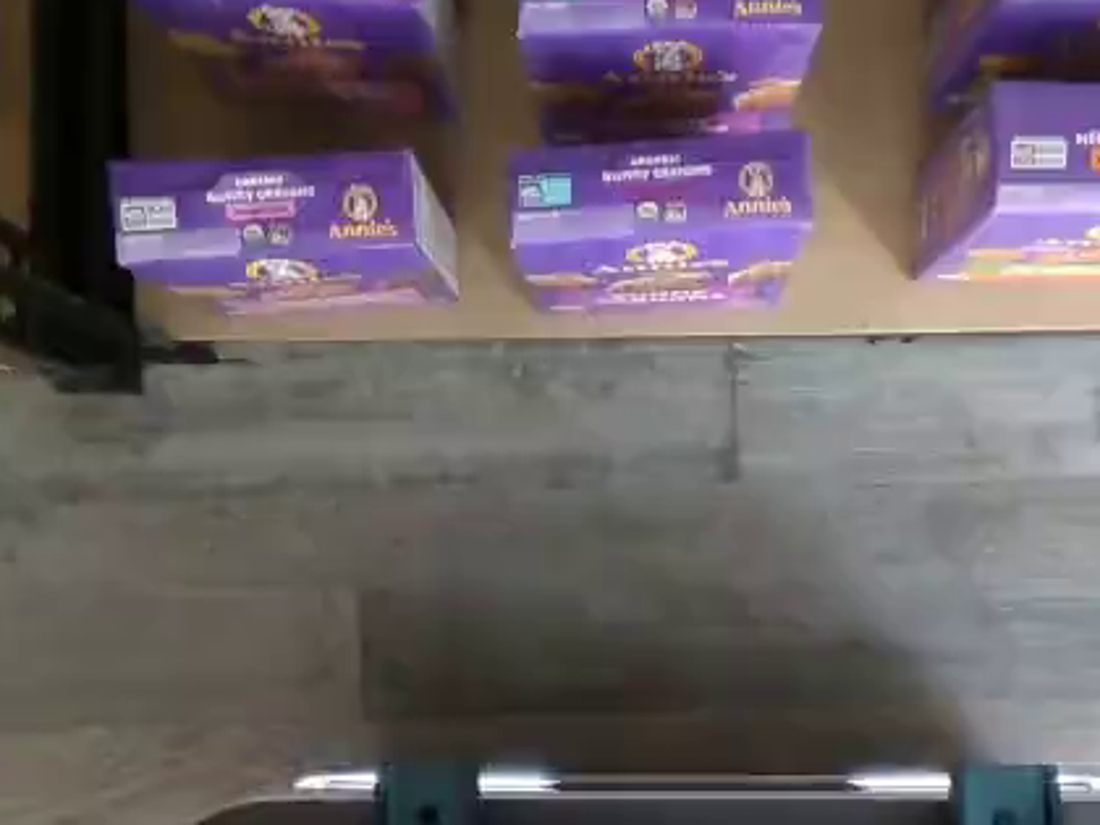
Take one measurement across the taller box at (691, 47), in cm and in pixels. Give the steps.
True size ~ 13.6 cm
Opposite edges: (525, 56), (816, 42)
Apparent size = sqrt((816 - 525)**2 + (56 - 42)**2) = 291 px
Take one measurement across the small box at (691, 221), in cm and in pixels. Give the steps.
True size ~ 13.8 cm
Opposite edges: (511, 232), (811, 215)
Apparent size = sqrt((811 - 511)**2 + (232 - 215)**2) = 300 px
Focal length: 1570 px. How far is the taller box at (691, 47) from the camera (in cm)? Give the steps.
Distance from the camera = focal length * true size / apparent size = 1570 * 13.6 / 291 = 73.4 cm
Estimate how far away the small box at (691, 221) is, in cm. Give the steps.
Distance from the camera = focal length * true size / apparent size = 1570 * 13.8 / 300 = 72.2 cm
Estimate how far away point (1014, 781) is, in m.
0.64
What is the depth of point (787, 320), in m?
0.93
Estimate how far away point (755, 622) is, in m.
1.00
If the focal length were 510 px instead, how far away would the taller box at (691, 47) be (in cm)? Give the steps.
Distance from the camera = focal length * true size / apparent size = 510 * 13.6 / 291 = 23.8 cm
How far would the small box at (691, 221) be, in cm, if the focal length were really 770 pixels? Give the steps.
Distance from the camera = focal length * true size / apparent size = 770 * 13.8 / 300 = 35.4 cm
